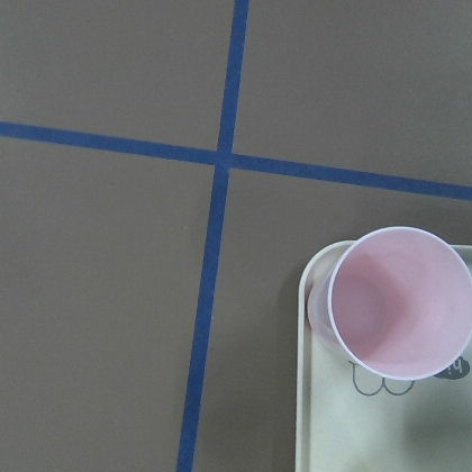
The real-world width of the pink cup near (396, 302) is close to 3.5 inches.
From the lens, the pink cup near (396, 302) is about 12.9 inches away.
